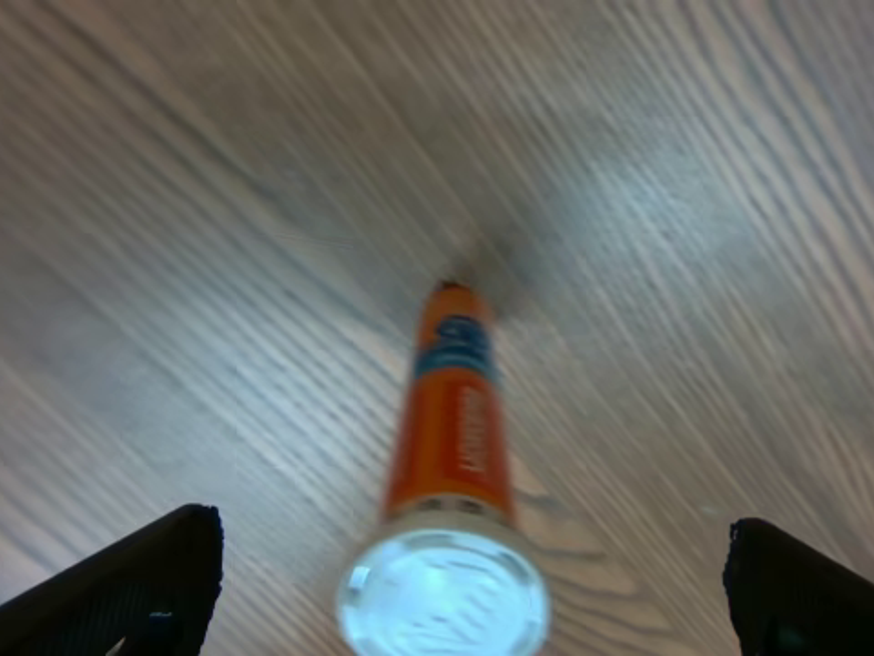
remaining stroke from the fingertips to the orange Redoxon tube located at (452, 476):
13 millimeters
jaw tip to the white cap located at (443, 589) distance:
8 millimeters
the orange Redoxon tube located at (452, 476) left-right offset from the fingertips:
left 3 millimeters
